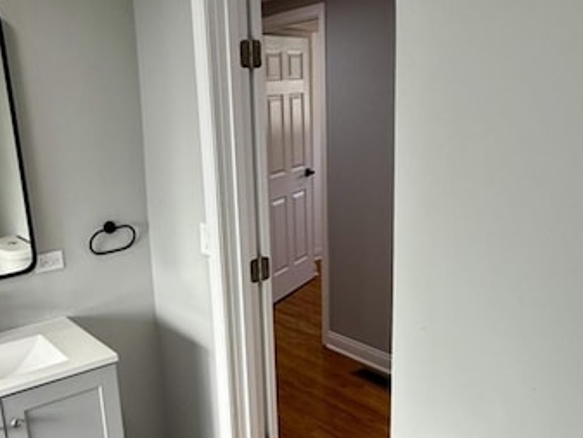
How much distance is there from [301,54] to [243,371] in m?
3.07

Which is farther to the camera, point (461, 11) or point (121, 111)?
point (121, 111)

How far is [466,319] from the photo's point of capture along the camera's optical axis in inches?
45.9

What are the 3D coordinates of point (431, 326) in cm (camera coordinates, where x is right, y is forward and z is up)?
(27, 123, -21)

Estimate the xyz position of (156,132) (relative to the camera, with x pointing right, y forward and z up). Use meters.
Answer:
(-0.50, 2.17, 0.32)

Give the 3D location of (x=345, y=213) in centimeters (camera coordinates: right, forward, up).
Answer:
(29, 352, 2)

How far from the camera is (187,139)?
2.02 m

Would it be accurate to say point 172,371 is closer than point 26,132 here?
No

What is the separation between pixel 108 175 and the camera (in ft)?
7.17

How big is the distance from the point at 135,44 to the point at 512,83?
1.52m

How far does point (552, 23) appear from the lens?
39.2 inches

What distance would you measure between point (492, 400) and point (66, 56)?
172 cm

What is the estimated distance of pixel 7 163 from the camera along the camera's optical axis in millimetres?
1943

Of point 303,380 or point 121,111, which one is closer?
point 121,111

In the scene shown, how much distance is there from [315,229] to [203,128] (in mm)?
3336

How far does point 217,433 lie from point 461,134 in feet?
5.00

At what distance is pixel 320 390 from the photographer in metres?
3.30

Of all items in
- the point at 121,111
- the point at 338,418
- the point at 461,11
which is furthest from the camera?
the point at 338,418

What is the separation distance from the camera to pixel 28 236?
2000 millimetres

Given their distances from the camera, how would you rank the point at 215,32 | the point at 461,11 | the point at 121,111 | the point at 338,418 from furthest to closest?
the point at 338,418 → the point at 121,111 → the point at 215,32 → the point at 461,11

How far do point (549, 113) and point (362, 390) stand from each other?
8.31ft

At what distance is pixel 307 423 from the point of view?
2.96 meters

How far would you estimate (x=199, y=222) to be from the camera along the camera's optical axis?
2048mm
